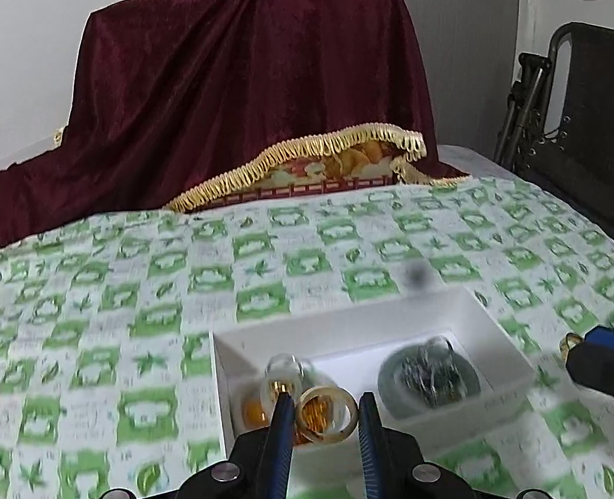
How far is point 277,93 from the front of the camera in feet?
1.37

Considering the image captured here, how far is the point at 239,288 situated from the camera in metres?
0.32

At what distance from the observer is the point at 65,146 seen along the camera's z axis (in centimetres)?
35.7

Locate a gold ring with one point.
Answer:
(327, 416)

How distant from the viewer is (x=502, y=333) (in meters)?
0.21

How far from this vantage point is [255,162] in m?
0.46

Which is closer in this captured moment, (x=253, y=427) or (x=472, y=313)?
(x=253, y=427)

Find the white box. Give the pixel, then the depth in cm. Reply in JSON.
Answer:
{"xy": [497, 333], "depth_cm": 21.4}

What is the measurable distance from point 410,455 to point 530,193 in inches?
23.20

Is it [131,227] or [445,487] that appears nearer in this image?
[445,487]

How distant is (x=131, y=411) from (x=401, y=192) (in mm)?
420

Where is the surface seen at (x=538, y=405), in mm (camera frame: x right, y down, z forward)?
(165, 104, 201)

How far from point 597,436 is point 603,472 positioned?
0.097ft

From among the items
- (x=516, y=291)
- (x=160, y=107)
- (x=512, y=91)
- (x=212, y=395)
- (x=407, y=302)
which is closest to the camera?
(x=212, y=395)

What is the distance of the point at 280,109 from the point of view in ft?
1.41

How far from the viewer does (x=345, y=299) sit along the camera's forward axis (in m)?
0.30

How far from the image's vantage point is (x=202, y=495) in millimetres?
63

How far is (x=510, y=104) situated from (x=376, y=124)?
50.5 cm

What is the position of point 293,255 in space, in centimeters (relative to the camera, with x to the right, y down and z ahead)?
(-1.4, 0.6, 36.5)
